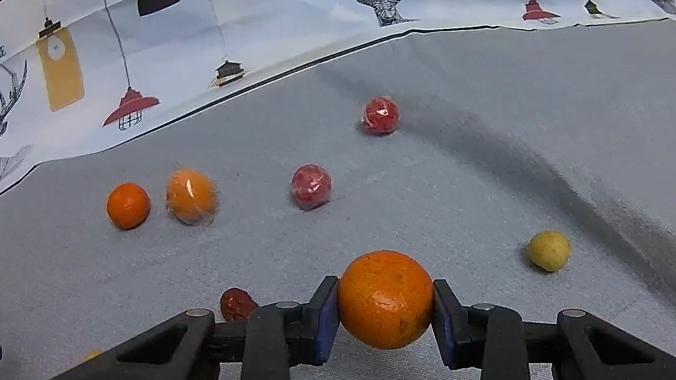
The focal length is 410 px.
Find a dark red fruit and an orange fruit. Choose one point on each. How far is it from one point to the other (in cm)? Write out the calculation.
Dark red fruit: pixel (237, 304), depth ≈ 21.8 cm
Orange fruit: pixel (385, 292), depth ≈ 12.3 cm
Gap across the image ≈ 9.2 cm
Depth gap = 21.8 - 12.3 = 9.5 cm
Total distance = √(gap across the image² + depth gap²) = √(9.2² + 9.5²) = 13.2 cm
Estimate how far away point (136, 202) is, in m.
0.283
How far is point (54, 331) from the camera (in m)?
0.208
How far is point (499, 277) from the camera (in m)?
0.234
